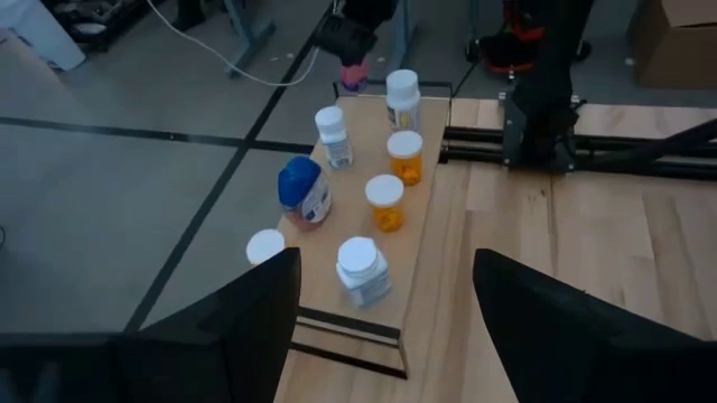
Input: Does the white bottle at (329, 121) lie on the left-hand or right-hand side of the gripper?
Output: My answer: left.
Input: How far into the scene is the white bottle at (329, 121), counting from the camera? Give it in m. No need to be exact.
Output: That's 0.49 m.
